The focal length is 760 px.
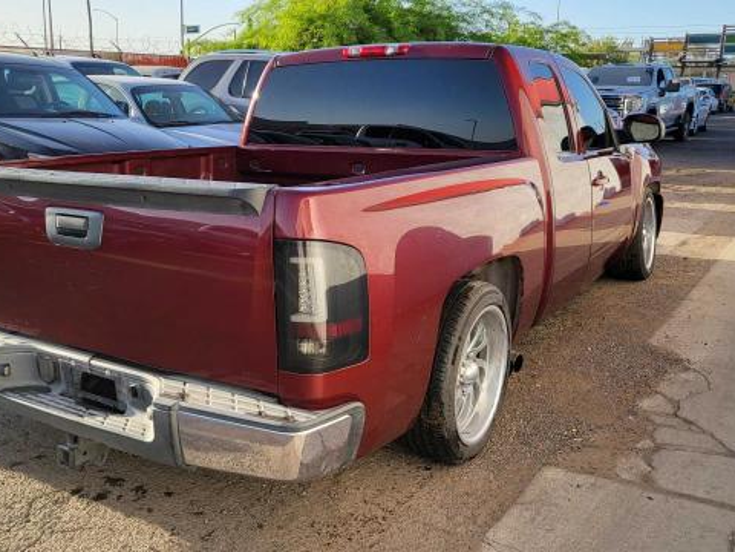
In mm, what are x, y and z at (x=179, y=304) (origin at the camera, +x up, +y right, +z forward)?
(-95, -628, 2545)

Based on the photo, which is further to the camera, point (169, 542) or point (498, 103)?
point (498, 103)

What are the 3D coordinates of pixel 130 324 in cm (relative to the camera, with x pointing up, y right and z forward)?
(-17, -84, 269)

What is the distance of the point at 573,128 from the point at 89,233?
3.00 m

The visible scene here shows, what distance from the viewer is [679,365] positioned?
15.5ft

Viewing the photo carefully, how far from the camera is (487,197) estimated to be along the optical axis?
10.8ft

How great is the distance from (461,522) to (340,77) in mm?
2556

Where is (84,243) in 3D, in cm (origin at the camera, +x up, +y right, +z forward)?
(12, -99, 267)

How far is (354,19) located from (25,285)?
20.0 meters

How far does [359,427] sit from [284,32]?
69.1 ft

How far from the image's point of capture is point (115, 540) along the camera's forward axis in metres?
2.79

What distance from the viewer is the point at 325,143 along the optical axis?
4.41m

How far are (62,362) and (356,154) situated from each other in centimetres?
205

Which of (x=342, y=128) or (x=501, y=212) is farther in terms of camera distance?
(x=342, y=128)

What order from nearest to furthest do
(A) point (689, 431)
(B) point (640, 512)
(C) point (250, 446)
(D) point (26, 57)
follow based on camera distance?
(C) point (250, 446), (B) point (640, 512), (A) point (689, 431), (D) point (26, 57)

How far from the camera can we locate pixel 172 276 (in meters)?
2.53

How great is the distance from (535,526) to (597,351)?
2.19 metres

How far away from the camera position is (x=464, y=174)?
10.3ft

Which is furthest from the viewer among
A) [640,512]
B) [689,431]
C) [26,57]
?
[26,57]

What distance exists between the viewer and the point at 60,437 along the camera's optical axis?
3.54 m

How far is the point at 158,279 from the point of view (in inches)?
101

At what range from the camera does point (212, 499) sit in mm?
3100

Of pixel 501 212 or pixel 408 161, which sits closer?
pixel 501 212
